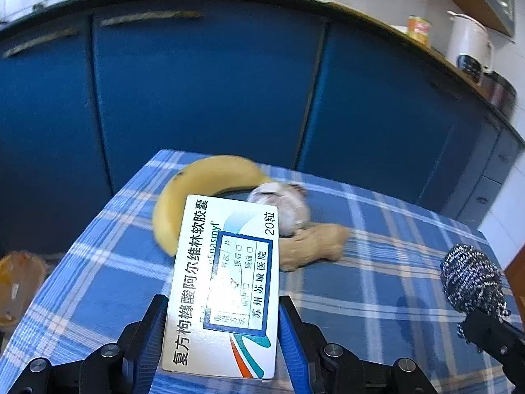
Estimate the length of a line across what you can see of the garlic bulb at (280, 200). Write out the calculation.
True size: about 4.9 cm
Edge pixels: (264, 183), (305, 226)
Apparent size = sqrt((305 - 264)^2 + (226 - 183)^2) = 59 px
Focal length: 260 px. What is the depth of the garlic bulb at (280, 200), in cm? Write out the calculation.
Depth = focal length * true size / apparent size = 260 * 4.9 / 59 = 21.6 cm
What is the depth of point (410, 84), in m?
0.367
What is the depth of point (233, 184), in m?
0.250
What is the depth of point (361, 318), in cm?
16.5
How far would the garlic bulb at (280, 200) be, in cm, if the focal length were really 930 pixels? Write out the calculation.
Depth = focal length * true size / apparent size = 930 * 4.9 / 59 = 77.2 cm
